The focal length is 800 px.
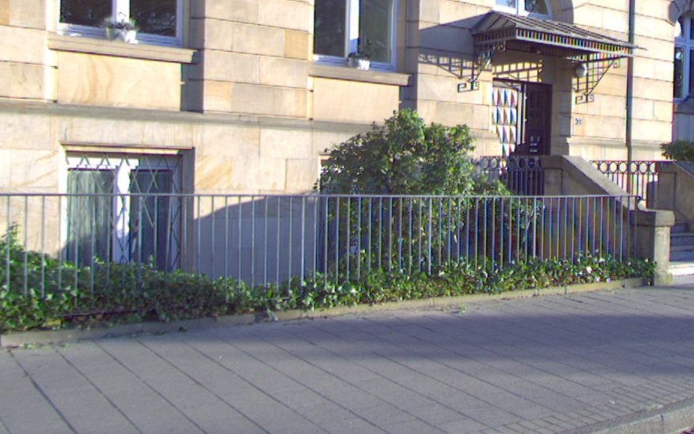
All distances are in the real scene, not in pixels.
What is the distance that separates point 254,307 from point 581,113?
30.8ft

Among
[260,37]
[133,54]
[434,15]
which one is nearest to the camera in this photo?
[133,54]

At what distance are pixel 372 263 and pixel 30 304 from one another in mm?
3160

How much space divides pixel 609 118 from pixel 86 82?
378 inches

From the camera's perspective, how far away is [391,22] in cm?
1275

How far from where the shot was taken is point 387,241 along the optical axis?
9062 millimetres

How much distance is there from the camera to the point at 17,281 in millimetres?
6331

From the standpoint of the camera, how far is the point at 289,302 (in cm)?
724

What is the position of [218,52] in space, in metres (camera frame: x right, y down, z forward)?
(-1.69, -2.11, 10.66)

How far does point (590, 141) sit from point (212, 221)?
753 cm

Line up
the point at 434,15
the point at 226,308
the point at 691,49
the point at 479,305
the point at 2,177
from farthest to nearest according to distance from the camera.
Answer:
the point at 691,49 → the point at 434,15 → the point at 2,177 → the point at 479,305 → the point at 226,308

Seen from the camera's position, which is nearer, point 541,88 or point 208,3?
point 208,3

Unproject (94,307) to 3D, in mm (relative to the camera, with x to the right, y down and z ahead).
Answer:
(-1943, 672, 6316)

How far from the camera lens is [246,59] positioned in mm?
10878

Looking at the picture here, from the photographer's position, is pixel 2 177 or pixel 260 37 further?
pixel 260 37

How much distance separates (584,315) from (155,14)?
9274 millimetres

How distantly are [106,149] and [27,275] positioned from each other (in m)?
3.88

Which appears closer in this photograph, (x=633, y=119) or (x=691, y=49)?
(x=633, y=119)

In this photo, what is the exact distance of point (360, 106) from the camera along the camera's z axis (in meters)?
12.1

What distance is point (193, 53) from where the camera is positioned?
10.6m

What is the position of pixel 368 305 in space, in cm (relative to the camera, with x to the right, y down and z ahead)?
(22, 81, 765)

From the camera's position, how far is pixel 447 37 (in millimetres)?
12756

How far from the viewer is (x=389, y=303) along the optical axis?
7.81 m
